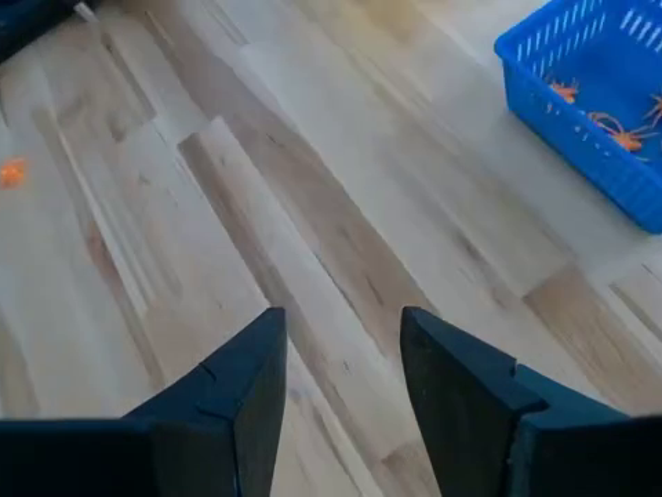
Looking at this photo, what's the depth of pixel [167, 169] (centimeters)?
36
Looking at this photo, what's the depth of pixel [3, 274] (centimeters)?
35
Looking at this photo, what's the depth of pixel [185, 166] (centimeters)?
36
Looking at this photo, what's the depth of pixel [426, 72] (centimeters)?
34
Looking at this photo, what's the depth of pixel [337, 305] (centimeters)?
30
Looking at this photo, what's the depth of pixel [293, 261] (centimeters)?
31
